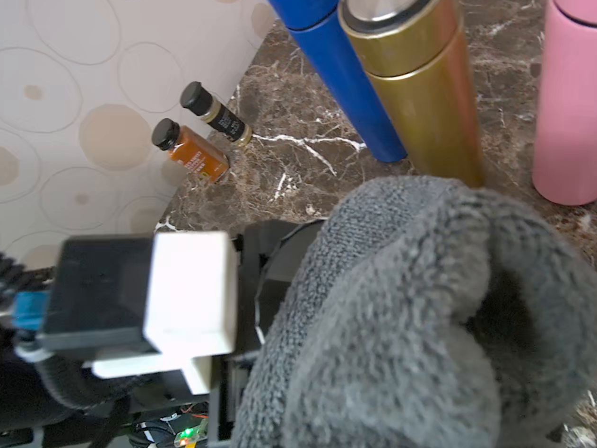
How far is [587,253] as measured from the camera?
0.24 m

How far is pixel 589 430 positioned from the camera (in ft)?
0.67

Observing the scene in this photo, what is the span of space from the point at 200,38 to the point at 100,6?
0.481ft

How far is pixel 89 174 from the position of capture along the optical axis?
1.937ft

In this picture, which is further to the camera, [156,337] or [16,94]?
[16,94]

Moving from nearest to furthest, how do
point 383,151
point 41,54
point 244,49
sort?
point 383,151 < point 41,54 < point 244,49

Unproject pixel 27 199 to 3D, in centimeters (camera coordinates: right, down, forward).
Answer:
(-40.2, -3.3, 55.5)

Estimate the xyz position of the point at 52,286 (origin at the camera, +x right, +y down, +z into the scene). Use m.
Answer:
(-0.065, 0.016, 0.098)

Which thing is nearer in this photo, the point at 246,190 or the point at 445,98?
the point at 445,98

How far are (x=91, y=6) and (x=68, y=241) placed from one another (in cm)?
55.2

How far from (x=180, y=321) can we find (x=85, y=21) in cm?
58.1

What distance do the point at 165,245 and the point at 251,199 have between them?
15.99 inches

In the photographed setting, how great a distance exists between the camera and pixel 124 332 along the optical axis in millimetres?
93

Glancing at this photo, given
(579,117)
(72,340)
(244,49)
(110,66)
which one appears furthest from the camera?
(244,49)

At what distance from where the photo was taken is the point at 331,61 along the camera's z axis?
0.26 metres

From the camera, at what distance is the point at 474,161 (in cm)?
25.7

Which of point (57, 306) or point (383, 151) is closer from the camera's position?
point (57, 306)

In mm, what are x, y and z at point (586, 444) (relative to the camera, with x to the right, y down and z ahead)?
(218, 157, 204)

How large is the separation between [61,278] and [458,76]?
208mm

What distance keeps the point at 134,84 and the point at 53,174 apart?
0.18 metres

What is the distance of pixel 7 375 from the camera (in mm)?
142

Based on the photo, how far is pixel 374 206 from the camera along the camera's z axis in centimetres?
7.0

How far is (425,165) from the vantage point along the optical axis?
10.17 inches
